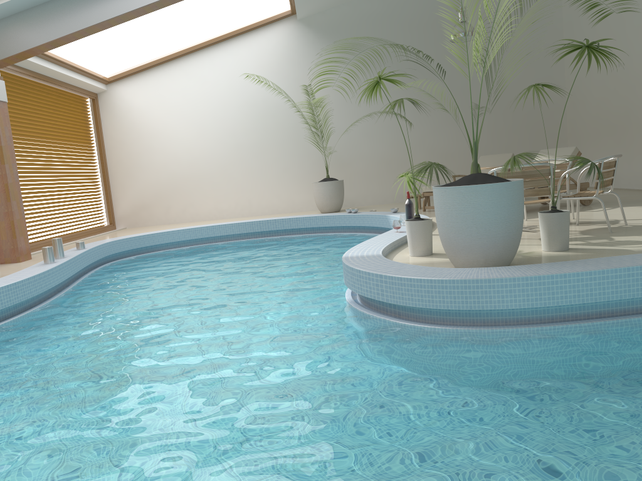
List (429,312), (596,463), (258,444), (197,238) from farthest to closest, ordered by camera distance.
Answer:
(197,238) → (429,312) → (258,444) → (596,463)

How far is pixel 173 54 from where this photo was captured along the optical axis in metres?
12.0

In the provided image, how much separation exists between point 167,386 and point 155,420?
1.45 feet

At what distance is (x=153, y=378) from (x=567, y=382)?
7.28 feet

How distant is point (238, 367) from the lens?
10.7ft

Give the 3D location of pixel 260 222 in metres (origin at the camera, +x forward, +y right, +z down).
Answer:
(10.13, -1.10, -0.33)

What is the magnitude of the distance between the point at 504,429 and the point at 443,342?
3.80 feet

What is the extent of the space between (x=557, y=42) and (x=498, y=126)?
2.16 m

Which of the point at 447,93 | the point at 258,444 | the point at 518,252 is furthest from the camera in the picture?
the point at 447,93

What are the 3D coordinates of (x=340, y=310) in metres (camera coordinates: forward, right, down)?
(4.36, 0.16, 0.55)

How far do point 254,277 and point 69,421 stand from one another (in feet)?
11.8

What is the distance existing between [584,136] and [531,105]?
1341 mm

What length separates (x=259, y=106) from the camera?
40.1 feet

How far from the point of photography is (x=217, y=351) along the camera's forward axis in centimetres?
363

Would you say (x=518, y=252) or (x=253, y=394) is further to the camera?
(x=518, y=252)

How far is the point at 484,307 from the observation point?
3516mm

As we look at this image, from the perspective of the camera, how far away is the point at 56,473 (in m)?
2.21

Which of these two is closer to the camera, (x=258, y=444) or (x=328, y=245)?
(x=258, y=444)

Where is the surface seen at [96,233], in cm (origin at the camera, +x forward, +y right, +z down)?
(1144, -463, -15)

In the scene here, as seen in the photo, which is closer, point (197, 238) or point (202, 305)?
point (202, 305)

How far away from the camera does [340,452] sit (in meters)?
2.17

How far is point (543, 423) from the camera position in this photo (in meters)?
2.25

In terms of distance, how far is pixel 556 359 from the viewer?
2918 mm
